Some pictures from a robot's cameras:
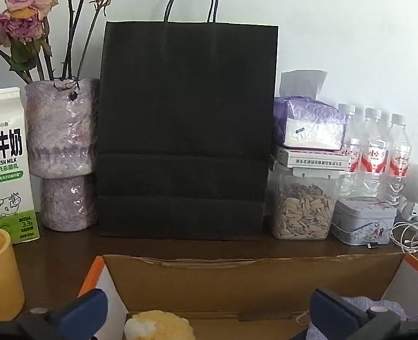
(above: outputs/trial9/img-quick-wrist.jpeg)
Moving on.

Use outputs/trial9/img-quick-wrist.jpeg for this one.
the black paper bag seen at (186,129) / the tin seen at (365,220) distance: 12.6 in
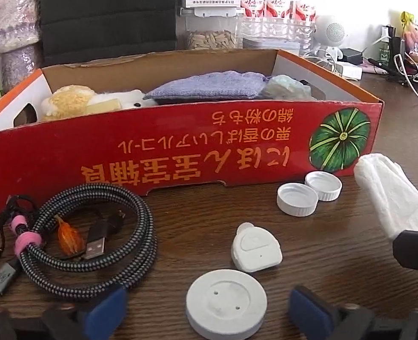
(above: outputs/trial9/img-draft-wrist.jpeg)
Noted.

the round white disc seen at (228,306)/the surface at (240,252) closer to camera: the round white disc seen at (228,306)
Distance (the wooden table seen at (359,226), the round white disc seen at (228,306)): 4.8 in
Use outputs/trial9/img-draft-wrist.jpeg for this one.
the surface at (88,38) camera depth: 21.1 in
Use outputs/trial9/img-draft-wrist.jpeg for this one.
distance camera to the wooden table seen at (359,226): 8.2 in
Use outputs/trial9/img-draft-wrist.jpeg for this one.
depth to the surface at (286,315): 5.9 in
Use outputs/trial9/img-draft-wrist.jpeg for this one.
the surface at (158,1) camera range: 20.5 in
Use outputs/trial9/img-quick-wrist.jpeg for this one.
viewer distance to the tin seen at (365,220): 18.7 in
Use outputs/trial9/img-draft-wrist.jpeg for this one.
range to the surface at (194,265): 7.0 in
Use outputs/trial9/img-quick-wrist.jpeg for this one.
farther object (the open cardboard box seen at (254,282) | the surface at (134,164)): the surface at (134,164)
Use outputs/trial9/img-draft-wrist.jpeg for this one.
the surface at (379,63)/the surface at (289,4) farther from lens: the surface at (379,63)
